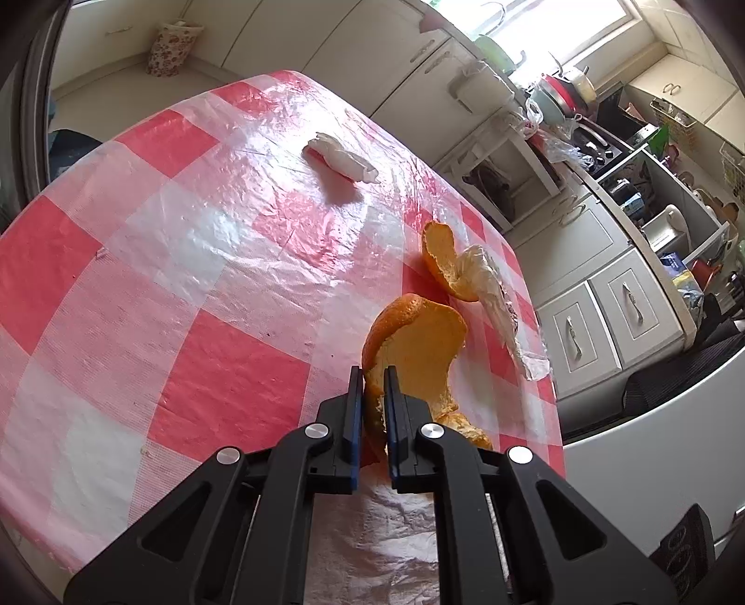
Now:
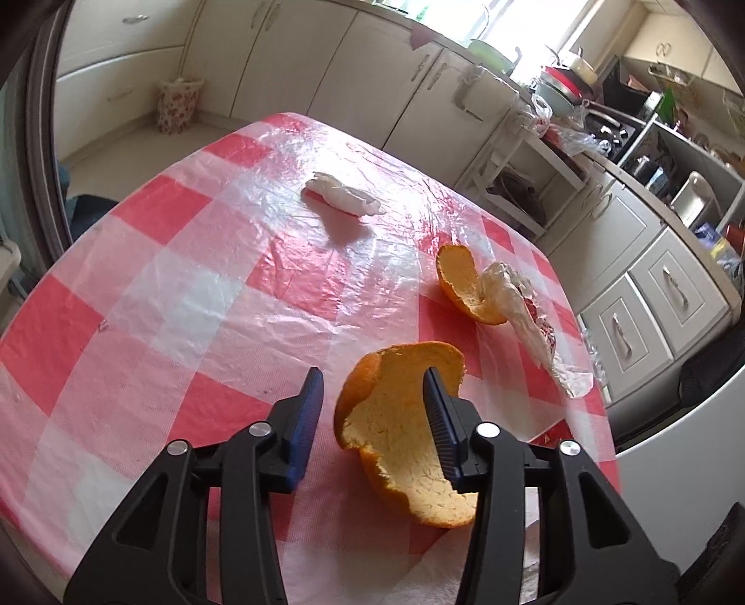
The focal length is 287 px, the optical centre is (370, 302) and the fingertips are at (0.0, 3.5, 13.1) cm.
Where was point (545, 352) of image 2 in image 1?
[512, 333]
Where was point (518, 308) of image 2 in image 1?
[492, 289]
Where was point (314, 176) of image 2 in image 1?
[317, 136]
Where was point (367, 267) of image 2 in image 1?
[359, 230]
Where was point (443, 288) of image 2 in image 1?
[426, 260]
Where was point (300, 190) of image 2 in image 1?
[302, 147]
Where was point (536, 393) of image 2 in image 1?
[497, 371]
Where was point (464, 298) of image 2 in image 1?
[444, 272]
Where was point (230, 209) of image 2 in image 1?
[237, 154]
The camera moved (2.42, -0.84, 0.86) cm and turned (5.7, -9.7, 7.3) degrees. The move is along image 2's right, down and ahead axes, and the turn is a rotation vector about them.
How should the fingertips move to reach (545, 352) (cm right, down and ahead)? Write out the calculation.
In image 1: (512, 333)
Lens distortion: too large to triangulate
Depth ≈ 18.2 cm
Right of the camera ≈ 13.0 cm
Down from the camera ≈ 3.7 cm
From the fingertips = (right, down, depth) − fingertips = (13.0, 3.7, 18.2) − (0.0, 3.5, 13.1) = (13.0, 0.2, 5.1) cm
If I closed now, would that point be between the fingertips? no
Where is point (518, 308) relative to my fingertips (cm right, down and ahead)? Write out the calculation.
In image 1: (492, 289)
Lens distortion: too large to triangulate
Depth ≈ 18.4 cm
Right of the camera ≈ 10.5 cm
Down from the camera ≈ 0.4 cm
From the fingertips = (right, down, depth) − fingertips = (10.5, 0.4, 18.4) − (0.0, 3.5, 13.1) = (10.5, -3.1, 5.3) cm
If I closed now, would that point be between the fingertips? no
